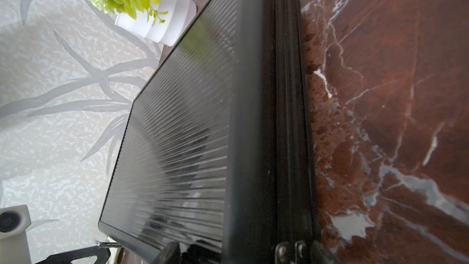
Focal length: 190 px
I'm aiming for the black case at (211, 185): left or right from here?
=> left
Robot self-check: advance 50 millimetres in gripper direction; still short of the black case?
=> No.
